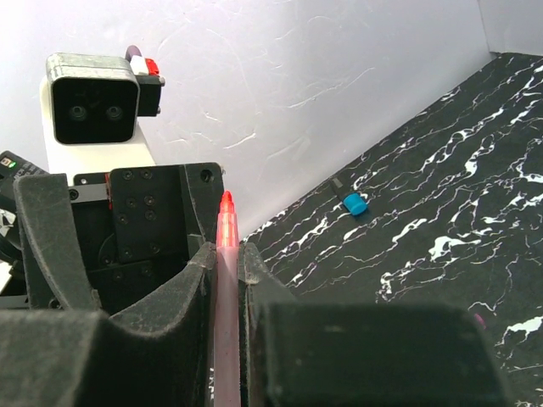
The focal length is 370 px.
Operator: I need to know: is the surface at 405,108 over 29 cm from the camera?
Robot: Yes
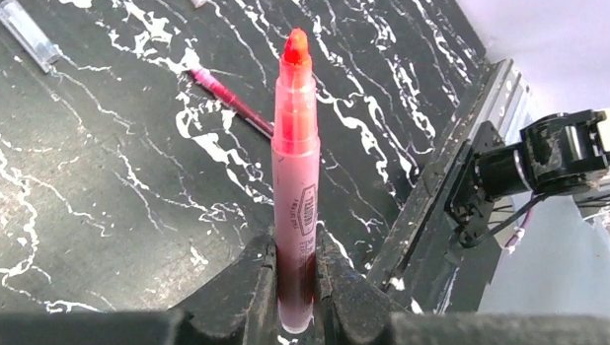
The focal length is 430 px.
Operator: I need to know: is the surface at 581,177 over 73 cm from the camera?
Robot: No
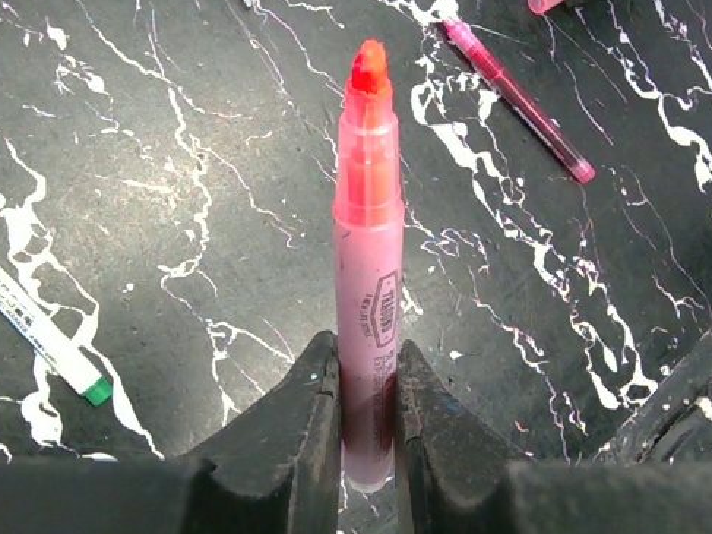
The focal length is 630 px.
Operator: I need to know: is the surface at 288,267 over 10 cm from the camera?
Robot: Yes
